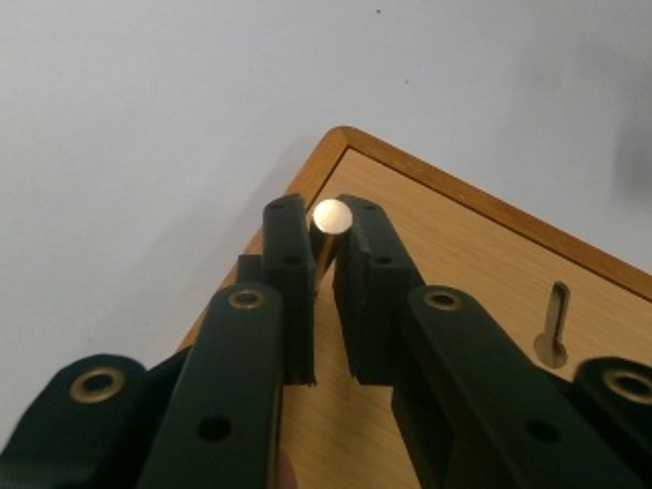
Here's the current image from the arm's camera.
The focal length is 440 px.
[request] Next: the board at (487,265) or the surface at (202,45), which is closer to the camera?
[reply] The board at (487,265).
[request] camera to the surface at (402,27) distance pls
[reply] About 22.4 centimeters.
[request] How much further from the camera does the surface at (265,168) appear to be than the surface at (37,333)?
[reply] About 4.5 centimeters.
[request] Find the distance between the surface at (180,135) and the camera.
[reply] About 16.2 centimeters.
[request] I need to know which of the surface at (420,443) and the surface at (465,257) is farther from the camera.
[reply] The surface at (465,257).
